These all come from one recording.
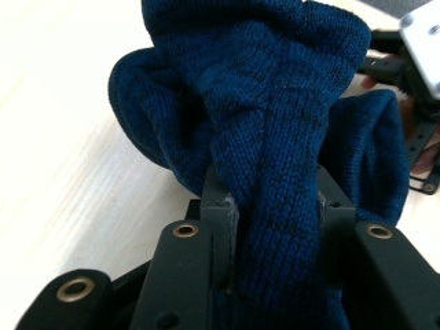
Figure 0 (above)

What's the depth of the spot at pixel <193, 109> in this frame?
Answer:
Roughly 0.12 m.
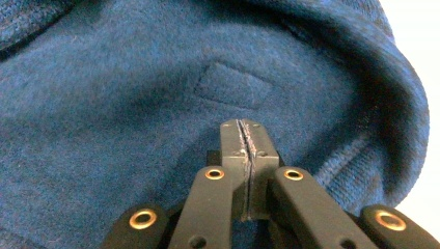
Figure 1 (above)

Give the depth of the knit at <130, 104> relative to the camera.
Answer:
Roughly 0.11 m.
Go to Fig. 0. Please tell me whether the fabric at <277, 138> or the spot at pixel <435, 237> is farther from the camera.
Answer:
The spot at pixel <435, 237>.
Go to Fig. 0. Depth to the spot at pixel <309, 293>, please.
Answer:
Roughly 0.07 m.
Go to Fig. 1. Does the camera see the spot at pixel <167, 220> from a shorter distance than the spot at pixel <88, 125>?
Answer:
Yes.
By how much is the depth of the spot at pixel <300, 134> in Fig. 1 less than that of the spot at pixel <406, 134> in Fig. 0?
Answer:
0.10 m.
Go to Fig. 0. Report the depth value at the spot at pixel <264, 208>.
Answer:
Roughly 0.08 m.
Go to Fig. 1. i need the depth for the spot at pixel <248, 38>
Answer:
Roughly 0.12 m.
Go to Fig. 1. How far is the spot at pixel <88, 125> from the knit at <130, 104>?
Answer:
Roughly 0.02 m.
